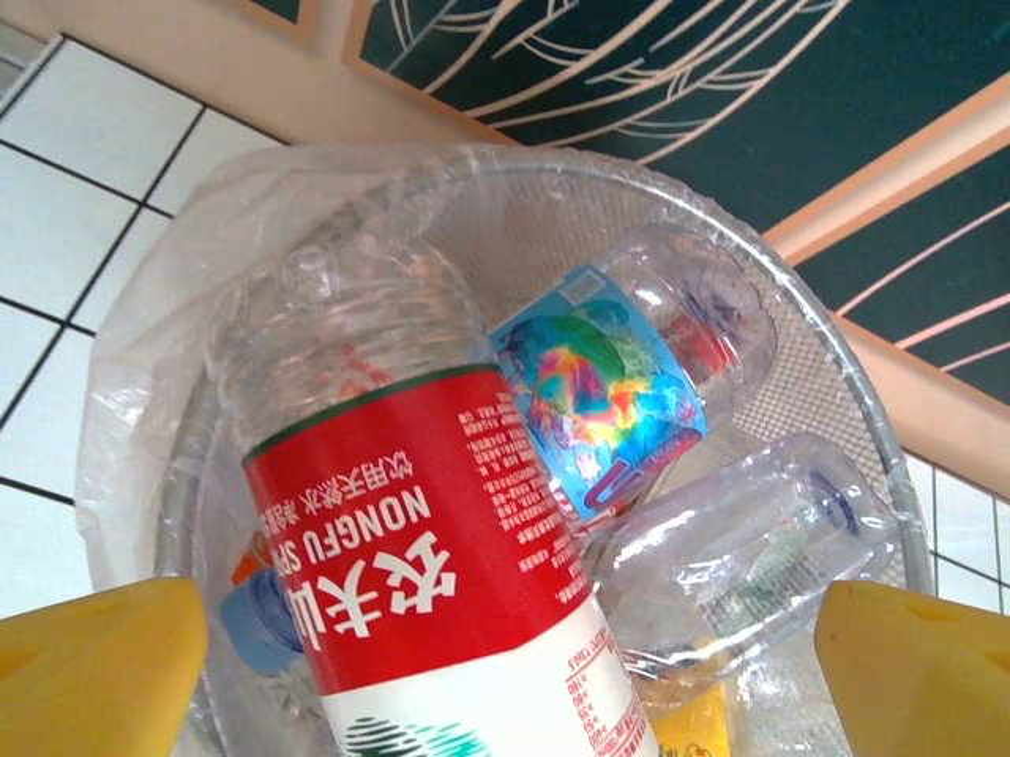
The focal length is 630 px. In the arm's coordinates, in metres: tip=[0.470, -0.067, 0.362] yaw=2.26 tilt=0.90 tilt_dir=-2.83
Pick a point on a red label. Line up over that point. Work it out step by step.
Red label: at (422, 551)
Spot straight below the gripper: (461, 609)
Error right in the image ≈ -0.007 m
Error up in the image ≈ 0.011 m
Image right, in the arm's axes = (cos(yaw), sin(yaw)) = (cos(2.26), sin(2.26)) = (-0.636, 0.772)
Image up, in the arm's axes = (-sin(yaw), cos(yaw)) = (-0.772, -0.636)
Move = error right × image right + error up × image up = -0.007 × (-0.636, 0.772) + 0.011 × (-0.772, -0.636) = (-0.004, -0.012) m
Goal = tip + move = (0.470, -0.067) + (-0.004, -0.012) = (0.466, -0.079) m
Distance to move = √((-0.004)² + (-0.012)²) = 0.013 m
Lined up before the move (within 0.02 m)? 0.013 < 0.02, so yes
